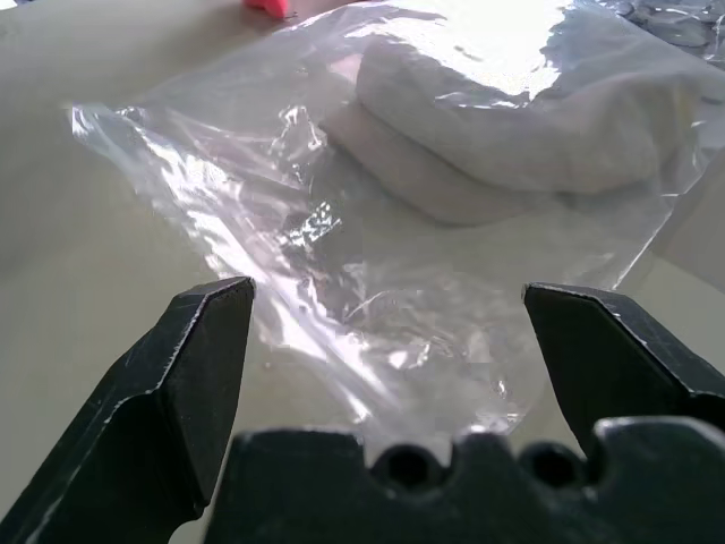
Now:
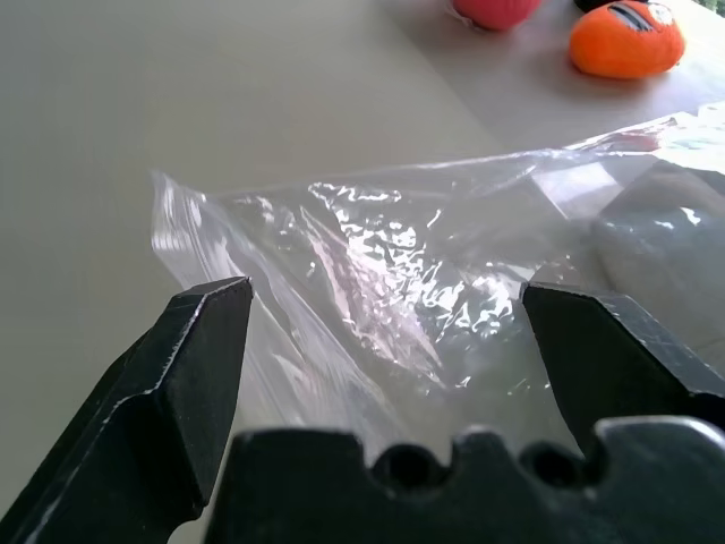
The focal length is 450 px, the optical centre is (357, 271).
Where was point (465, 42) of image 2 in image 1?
out of view
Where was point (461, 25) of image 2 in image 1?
out of view
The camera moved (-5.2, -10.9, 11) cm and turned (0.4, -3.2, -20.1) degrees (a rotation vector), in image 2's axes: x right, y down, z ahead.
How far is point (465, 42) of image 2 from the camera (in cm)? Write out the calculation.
Match in image 1: out of view, so can't triangulate
Depth by eye ~ 34.0 cm
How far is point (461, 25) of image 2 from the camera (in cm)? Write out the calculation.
Match in image 1: out of view, so can't triangulate
Depth by eye ~ 35.6 cm
